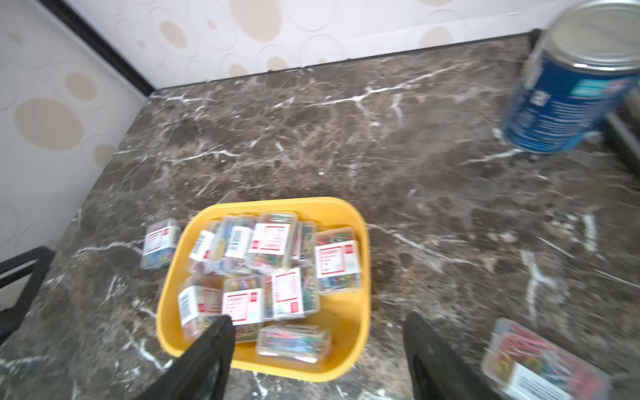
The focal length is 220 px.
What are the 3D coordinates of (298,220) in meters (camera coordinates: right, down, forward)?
(-0.027, 0.027, 0.292)

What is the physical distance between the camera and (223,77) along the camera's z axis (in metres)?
0.59

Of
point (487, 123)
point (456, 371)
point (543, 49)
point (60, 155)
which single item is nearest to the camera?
point (456, 371)

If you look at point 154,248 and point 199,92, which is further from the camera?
point 199,92

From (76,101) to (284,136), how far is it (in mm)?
555

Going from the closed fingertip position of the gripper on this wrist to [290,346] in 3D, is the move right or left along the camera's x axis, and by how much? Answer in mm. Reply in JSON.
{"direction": "left", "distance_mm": 29}

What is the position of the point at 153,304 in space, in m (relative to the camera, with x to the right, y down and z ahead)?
(-0.255, 0.153, 0.345)

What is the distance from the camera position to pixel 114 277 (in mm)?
392

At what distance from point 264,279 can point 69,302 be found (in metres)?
0.40

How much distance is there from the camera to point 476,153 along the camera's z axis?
29.8 centimetres

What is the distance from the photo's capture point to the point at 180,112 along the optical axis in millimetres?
550

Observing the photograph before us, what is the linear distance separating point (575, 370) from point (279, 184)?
365 mm

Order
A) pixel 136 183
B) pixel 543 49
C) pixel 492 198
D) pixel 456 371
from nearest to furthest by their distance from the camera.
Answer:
pixel 456 371 → pixel 543 49 → pixel 492 198 → pixel 136 183

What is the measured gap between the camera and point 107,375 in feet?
1.05

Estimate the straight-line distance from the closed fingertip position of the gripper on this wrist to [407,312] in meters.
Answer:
0.19

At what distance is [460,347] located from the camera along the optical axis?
0.728 feet

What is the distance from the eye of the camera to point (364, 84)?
16.14 inches

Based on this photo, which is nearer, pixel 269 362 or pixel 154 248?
pixel 269 362

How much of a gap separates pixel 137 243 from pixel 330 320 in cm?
37.9

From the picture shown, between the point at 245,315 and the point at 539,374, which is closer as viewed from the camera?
the point at 539,374

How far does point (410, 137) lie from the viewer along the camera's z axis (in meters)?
0.34

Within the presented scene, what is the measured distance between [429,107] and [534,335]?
288 millimetres

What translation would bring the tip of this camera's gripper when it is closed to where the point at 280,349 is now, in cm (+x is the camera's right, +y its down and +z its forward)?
(-3.8, 8.6, 12.2)

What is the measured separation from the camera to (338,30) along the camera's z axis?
1.452ft

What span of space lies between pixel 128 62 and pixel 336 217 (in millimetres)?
738

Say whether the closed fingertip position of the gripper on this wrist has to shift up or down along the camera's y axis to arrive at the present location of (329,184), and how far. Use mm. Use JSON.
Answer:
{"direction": "up", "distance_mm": 71}

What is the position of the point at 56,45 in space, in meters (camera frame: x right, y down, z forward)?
(-0.598, -0.324, 0.508)
